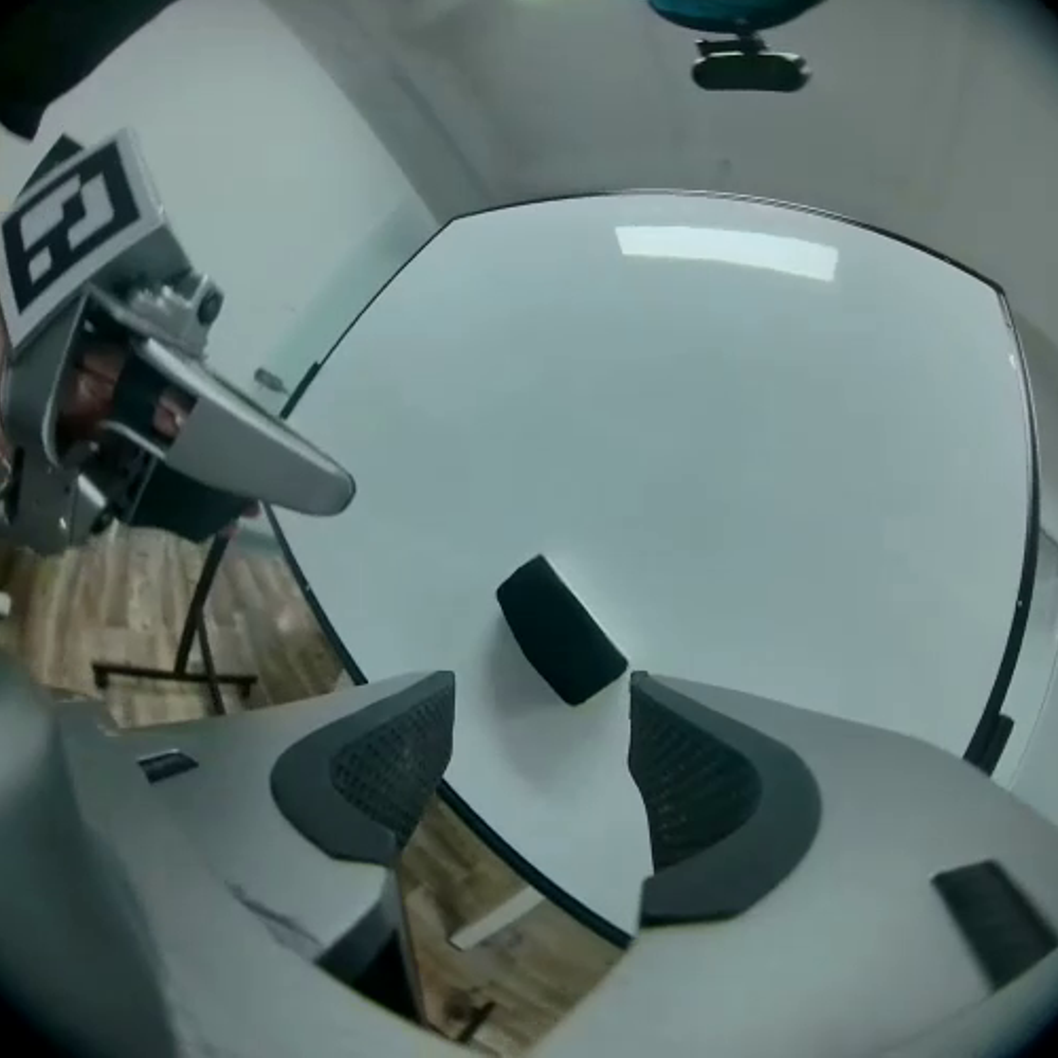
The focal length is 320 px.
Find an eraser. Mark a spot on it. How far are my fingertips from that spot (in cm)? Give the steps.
Where the fingertips would meet: at (518, 663), depth ~ 10.7 cm
Eraser: at (559, 629), depth ~ 21.6 cm
Forward = object depth - fingertip depth = 21.6 - 10.7 = 10.9 cm
Right of the fingertips ~ 2.2 cm
Down from the fingertips ~ 2.9 cm
Total distance = sqrt(forward**2 + right**2 + down**2) = sqrt(10.9**2 + 2.2**2 + 2.9**2) = 11.5 cm
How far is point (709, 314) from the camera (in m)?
0.285
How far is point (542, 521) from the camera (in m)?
0.283
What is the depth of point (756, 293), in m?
0.271
